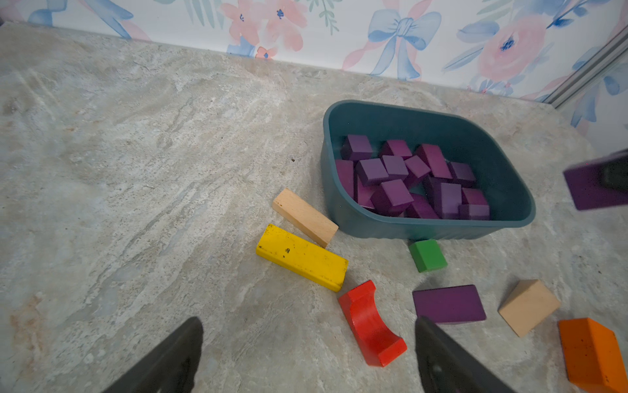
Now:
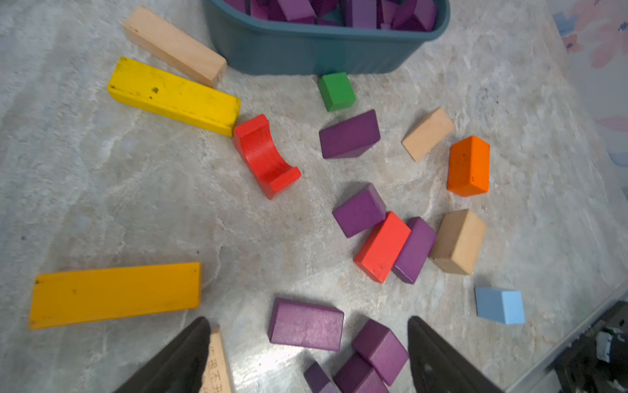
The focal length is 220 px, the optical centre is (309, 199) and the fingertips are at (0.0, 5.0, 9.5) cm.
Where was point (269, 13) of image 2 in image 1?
[371, 192]
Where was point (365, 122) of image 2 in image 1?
[466, 296]
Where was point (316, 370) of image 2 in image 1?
out of view
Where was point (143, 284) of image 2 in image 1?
out of view
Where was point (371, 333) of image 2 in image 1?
out of view
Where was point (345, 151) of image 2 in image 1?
[445, 321]
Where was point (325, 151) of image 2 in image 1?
[420, 315]
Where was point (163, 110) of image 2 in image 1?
[289, 266]
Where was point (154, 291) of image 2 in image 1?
out of view
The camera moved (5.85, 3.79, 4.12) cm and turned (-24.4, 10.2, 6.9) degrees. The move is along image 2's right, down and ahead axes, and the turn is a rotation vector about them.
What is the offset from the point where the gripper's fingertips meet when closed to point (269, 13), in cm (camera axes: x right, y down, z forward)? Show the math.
In image 1: (371, 192)
Lens distortion: small, but non-square pixels can throw off triangulation
Estimated depth ≈ 21.0 cm
Right of the camera ≈ -3.9 cm
Down from the camera ≈ -16.6 cm
From the fingertips = (right, down, depth) − fingertips = (-3.9, -16.6, 21.0) − (0.0, 5.0, 9.5) = (-3.9, -21.6, 11.5) cm
Between the fingers? no
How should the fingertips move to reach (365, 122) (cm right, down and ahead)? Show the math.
In image 1: (466, 296)
Lens distortion: small, but non-square pixels can throw off triangulation
Estimated depth ≈ 19.8 cm
Right of the camera ≈ 5.0 cm
Down from the camera ≈ -6.5 cm
From the fingertips = (right, down, depth) − fingertips = (5.0, -6.5, 19.8) − (0.0, 5.0, 9.5) = (5.0, -11.5, 10.3) cm
Between the fingers? no
